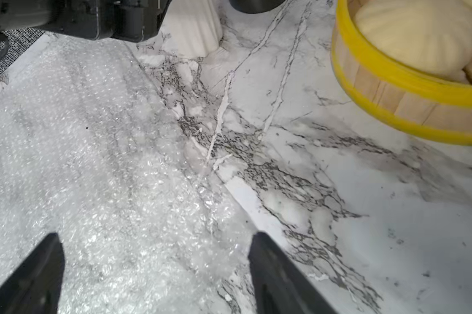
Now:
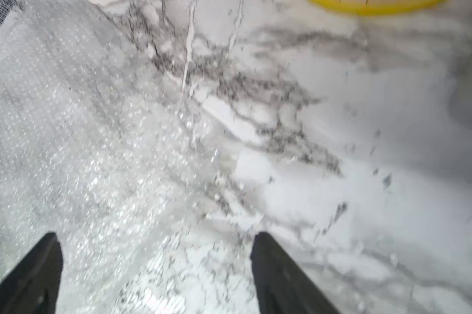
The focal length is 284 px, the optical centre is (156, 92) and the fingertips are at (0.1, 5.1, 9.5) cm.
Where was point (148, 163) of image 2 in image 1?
[156, 235]
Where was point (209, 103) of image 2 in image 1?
[233, 184]
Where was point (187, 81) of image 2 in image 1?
[212, 154]
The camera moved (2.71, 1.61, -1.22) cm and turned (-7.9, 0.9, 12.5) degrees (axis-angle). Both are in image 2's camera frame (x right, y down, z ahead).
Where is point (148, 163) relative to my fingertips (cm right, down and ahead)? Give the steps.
Match in image 1: (156, 235)
Lens distortion: small, but non-square pixels can throw off triangulation
Depth: about 29.9 cm
Right of the camera: about -0.8 cm
Down from the camera: about 7.1 cm
Offset = (right, down, depth) - fingertips = (-0.8, 7.1, 29.9) - (0.1, 5.1, 9.5) = (-0.9, 2.0, 20.4) cm
Would the fingertips close on that exact spot? no
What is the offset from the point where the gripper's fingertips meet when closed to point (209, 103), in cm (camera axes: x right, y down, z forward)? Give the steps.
Match in image 1: (233, 184)
Lens distortion: small
With the camera's turn undone = (233, 184) rotated by (7.9, -0.9, -12.5) degrees = (239, 125)
Disparity in x = 239 - 209 = 30 px
Pixels from centre = 239 - 156 = 83 px
Depth = (focal length * move right - pixels from centre * move ahead) / disparity = (284 * 2.71 - 83 * (-1.22)) / 30 = (769.64 - (-101.26)) / 30 = 870.9 / 30 = 29.0 cm
Right of the camera = (x - centre x) * depth / focal length = (209 - 156) * 29.0 / 284 = 5.4 cm
Down from the camera = (y - centre y) * depth / focal length = (103 - 92) * 29.0 / 284 = 1.1 cm
Offset = (right, down, depth) - fingertips = (5.4, 1.1, 29.0) - (0.1, 5.1, 9.5) = (5.3, -4.0, 19.5) cm
Would the fingertips close on that exact spot? no
